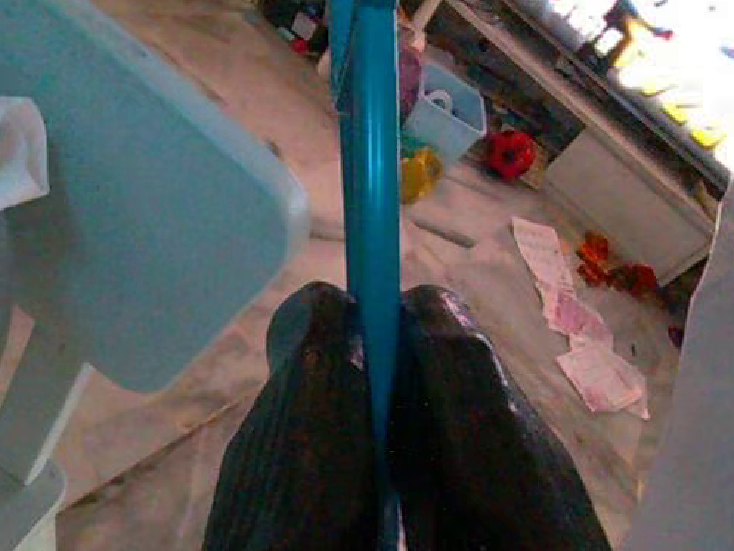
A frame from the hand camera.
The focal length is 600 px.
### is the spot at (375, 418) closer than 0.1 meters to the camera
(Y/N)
Y

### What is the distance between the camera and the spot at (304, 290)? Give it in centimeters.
roughly 9.0 centimeters

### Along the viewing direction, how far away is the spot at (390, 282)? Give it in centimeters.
roughly 8.4 centimeters

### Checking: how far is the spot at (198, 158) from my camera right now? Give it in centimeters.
roughly 29.3 centimeters

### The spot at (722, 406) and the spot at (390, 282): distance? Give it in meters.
roughly 0.180 meters

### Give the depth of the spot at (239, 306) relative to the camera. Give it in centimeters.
roughly 31.8 centimeters

